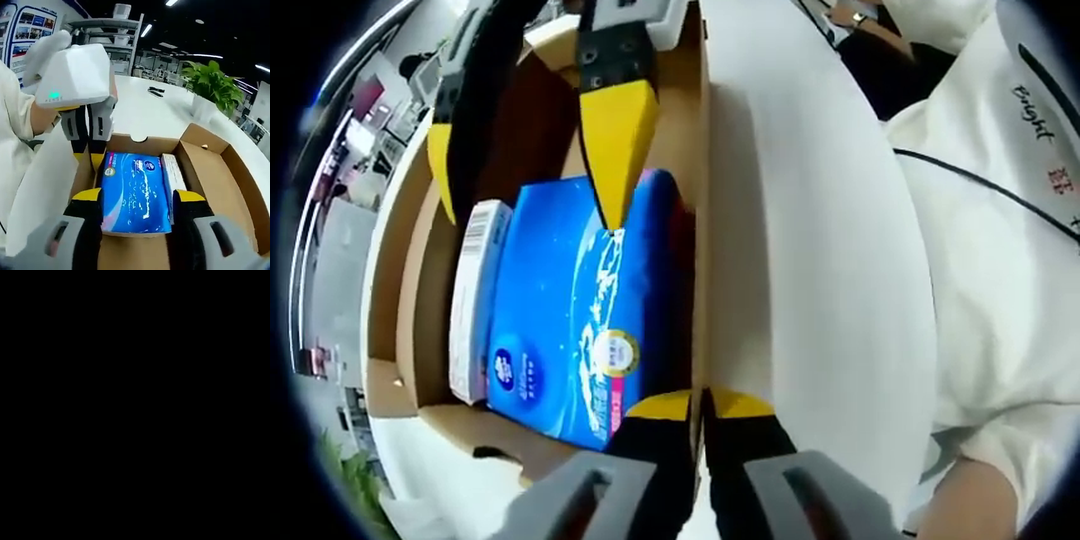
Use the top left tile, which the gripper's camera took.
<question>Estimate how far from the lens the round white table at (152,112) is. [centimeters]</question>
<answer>53.4cm</answer>
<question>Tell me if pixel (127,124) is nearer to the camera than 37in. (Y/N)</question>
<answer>Y</answer>
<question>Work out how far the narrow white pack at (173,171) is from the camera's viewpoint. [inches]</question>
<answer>6.9in</answer>
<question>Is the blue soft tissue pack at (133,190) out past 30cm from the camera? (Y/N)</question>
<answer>N</answer>
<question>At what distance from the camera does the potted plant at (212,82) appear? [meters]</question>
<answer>0.433m</answer>
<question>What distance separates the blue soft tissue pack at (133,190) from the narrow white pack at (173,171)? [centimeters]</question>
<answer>7.1cm</answer>
